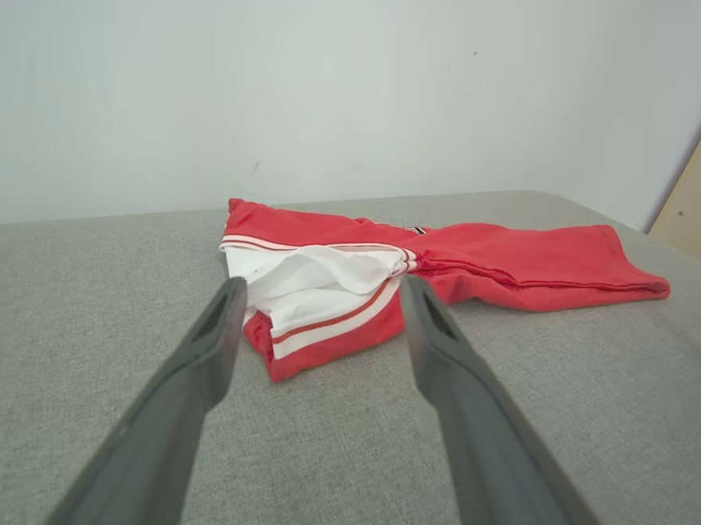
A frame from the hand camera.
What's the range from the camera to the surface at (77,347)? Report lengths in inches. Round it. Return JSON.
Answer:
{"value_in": 9}
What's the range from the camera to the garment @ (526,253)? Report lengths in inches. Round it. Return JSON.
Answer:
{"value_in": 16}
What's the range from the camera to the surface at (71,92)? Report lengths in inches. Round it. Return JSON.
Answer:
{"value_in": 17}
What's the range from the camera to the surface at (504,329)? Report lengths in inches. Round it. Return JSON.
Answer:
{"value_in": 13}
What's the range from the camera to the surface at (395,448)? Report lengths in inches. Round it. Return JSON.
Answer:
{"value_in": 9}
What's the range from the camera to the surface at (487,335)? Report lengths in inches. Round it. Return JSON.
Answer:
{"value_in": 12}
